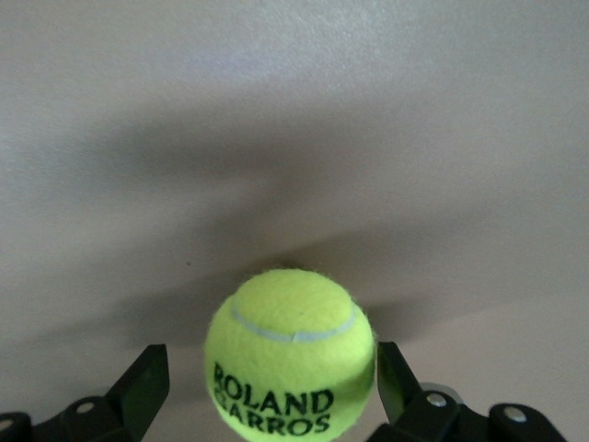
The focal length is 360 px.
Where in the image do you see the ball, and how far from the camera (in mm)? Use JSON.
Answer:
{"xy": [290, 354], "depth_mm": 116}

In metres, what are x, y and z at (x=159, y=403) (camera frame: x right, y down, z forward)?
(-0.054, 0.072, 0.140)

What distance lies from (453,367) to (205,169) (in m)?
0.158

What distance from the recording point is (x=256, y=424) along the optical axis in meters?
0.117

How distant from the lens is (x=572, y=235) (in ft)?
0.525

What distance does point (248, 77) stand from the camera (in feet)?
0.441

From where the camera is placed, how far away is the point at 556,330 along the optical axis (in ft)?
0.583

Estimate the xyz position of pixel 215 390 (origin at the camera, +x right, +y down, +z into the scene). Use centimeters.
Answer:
(-2.9, 6.0, 12.6)

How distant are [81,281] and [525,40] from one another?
0.209 metres

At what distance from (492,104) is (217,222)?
12.2 cm

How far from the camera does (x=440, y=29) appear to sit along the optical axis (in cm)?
13.0

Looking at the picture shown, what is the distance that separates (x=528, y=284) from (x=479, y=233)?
0.039 meters

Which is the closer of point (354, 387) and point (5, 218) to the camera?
point (354, 387)

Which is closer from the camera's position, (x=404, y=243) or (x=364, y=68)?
(x=364, y=68)

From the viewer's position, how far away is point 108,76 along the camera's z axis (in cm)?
13.3

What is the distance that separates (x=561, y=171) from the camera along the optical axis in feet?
0.492

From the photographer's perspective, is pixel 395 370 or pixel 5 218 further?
pixel 5 218

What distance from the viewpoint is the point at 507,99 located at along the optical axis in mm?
139
